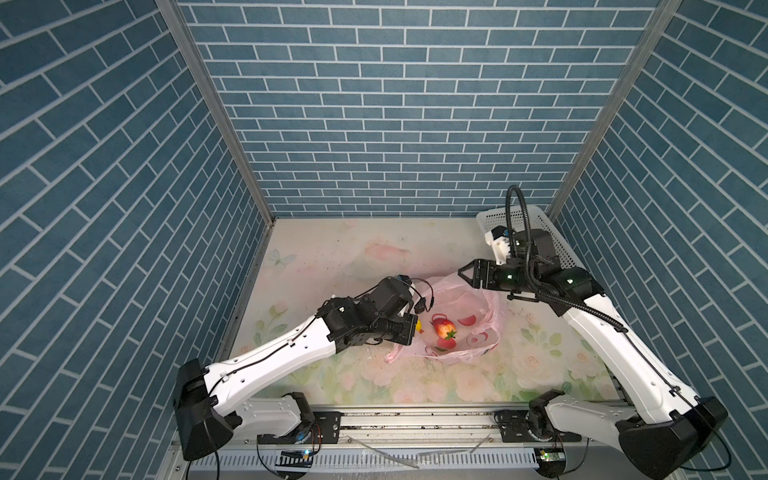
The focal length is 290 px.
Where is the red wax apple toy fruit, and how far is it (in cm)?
(445, 329), 88.2 cm
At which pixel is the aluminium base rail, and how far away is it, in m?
(422, 427), 0.765 m
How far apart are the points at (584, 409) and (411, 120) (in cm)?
87.2
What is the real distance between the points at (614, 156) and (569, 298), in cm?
68.0
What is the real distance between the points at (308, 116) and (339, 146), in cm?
13.3
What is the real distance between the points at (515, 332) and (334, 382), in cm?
56.6
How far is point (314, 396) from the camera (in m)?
0.81
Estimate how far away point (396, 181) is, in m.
1.14
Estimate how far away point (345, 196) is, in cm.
119.4
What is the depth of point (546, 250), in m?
0.55
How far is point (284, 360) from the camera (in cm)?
44.6
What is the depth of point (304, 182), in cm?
114.1
